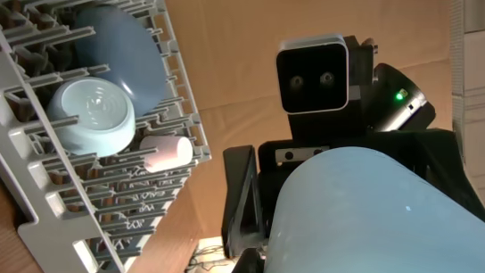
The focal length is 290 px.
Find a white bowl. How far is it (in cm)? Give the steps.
Pixel: (88, 97)
Edge pixels: (75, 80), (112, 154)
Size in pixels = sqrt((112 - 75)^2 + (154 - 80)^2) = 83 px
Actual size: about 11.1 cm
Distance = focal length * actual size / size in pixels = 290 * 11.1 / 83 = 38.8 cm
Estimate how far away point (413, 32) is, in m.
0.721
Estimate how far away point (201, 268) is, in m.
2.804
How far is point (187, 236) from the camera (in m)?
0.829
